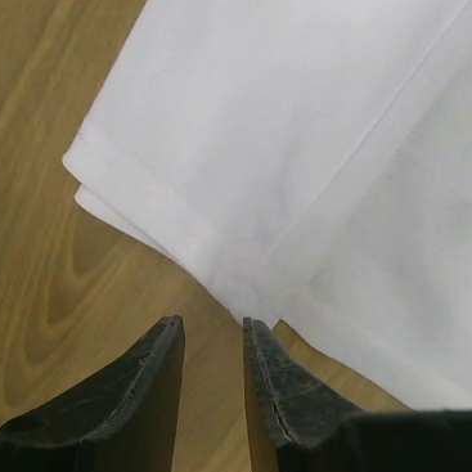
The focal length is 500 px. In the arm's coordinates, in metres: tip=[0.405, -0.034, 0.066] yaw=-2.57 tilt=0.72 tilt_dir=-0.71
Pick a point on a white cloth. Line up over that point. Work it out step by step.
White cloth: pixel (466, 272)
Spot straight below the gripper: (245, 290)
Error right in the image ≈ 0.078 m
Error up in the image ≈ 0.010 m
Image right, in the arm's axes = (cos(yaw), sin(yaw)) = (cos(-2.57), sin(-2.57)) = (-0.841, -0.541)
Image up, in the arm's axes = (-sin(yaw), cos(yaw)) = (0.541, -0.841)
Move = error right · image right + error up · image up = 0.078 · (-0.841, -0.541) + 0.010 · (0.541, -0.841) = (-0.060, -0.051) m
Target = tip + move = (0.405, -0.034) + (-0.060, -0.051) = (0.345, -0.085) m
Length of the move = √((-0.060)² + (-0.051)²) = 0.079 m
Already lined up (within 0.02 m)? 0.079 ≥ 0.02, so no
